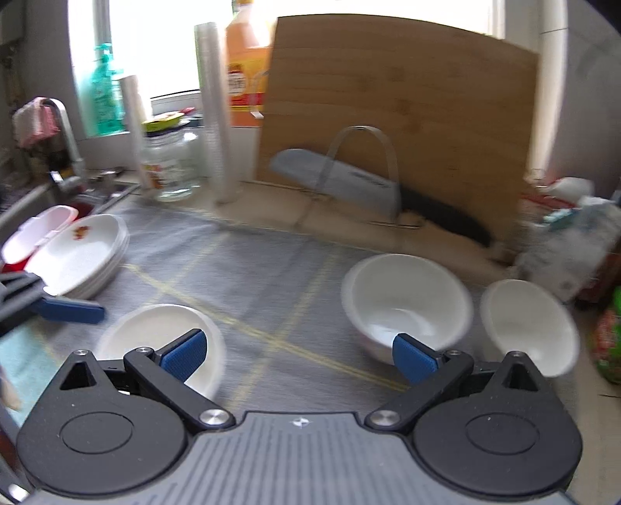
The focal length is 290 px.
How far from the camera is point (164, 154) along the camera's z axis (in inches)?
17.07

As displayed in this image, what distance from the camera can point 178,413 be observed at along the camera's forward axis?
0.058m

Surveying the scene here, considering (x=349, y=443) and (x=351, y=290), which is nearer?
(x=349, y=443)

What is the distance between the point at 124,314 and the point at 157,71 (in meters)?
0.695

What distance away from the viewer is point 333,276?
0.330 metres

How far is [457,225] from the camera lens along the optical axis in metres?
0.294

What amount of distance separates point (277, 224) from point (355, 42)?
27.6cm

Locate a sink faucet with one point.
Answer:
(66, 128)

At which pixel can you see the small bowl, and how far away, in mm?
(528, 326), 228 mm

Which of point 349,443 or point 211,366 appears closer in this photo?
point 349,443

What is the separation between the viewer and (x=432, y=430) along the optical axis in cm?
4.8

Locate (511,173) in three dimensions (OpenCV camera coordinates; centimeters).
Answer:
(24.6, -10.8, 26.1)

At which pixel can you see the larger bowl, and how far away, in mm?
(408, 307), 279 mm

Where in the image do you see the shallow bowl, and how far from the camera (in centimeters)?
(155, 330), 24.5 centimeters

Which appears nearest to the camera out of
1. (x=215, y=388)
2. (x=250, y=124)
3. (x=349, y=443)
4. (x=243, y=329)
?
(x=349, y=443)

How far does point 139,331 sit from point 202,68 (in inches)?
14.16

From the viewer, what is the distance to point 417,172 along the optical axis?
1.020 ft

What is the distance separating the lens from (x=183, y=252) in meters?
0.368

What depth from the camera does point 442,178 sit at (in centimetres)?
30.1

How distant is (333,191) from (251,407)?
267 millimetres

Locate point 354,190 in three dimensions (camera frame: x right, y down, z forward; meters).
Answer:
(0.065, -0.092, 0.342)
